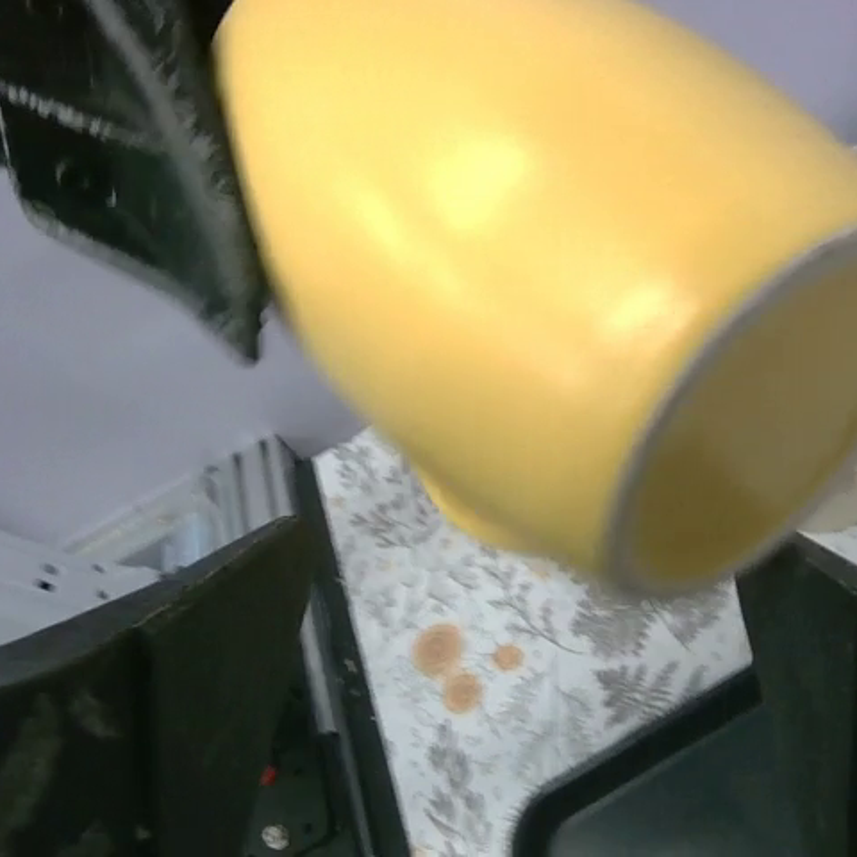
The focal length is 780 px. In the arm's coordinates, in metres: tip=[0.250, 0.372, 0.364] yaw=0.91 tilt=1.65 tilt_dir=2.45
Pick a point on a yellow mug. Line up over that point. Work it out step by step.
Yellow mug: pixel (604, 268)
Where the gripper would land: (520, 532)
Error right in the image: about 0.031 m
Error up in the image: about -0.022 m (as if seen from straight overhead; perspective puts the point's pixel above the landing spot)
Image right, in the arm's axes = (cos(yaw), sin(yaw)) = (cos(0.91), sin(0.91)) = (0.614, 0.790)
Image up, in the arm's axes = (-sin(yaw), cos(yaw)) = (-0.790, 0.614)
Move = error right * image right + error up * image up = 0.031 * (0.614, 0.790) + (-0.022) * (-0.790, 0.614) = (0.036, 0.011) m
New position = tip + move = (0.250, 0.372) + (0.036, 0.011) = (0.286, 0.383) m
Distance to move = sqrt(0.036^2 + 0.011^2) = 0.038 m
Lined up already (within 0.02 m)? 0.038 >= 0.02, so no
